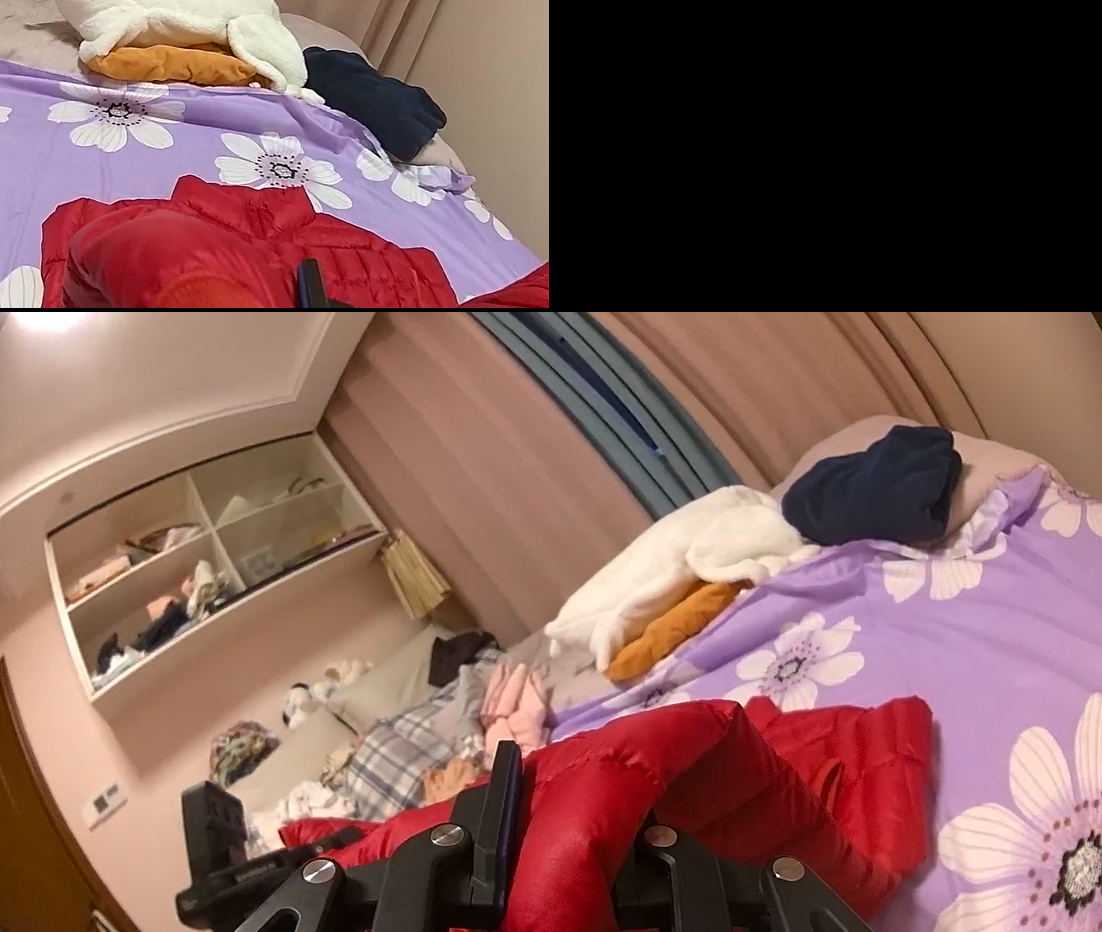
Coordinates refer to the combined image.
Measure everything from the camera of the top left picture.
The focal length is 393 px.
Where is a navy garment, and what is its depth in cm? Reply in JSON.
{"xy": [376, 102], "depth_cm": 78.9}
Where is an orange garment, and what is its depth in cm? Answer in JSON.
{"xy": [178, 65], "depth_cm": 64.7}
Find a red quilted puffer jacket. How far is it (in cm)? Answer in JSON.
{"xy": [358, 266], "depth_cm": 45.4}
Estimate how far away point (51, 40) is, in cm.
61.9
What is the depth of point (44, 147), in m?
0.484
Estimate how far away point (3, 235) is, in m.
0.339
